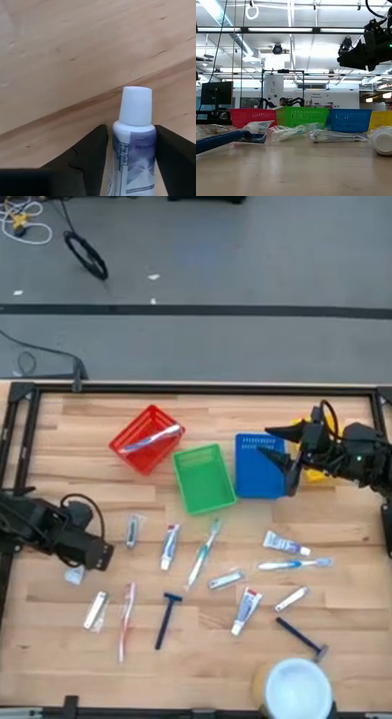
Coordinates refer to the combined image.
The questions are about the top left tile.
What up/down adjustment of the end effector, in its own frame, centers it on the cap near column 136, row 106, in cm? Spell it out.
Answer: up two centimetres
Is the small white tube near column 133, row 147 less than 5 centimetres from the gripper's fingertips? Reply YES or NO.
Answer: YES
how far away is the cap near column 136, row 106 from the camera in this shot
Give it in cm. Spell it out.
Answer: nine centimetres
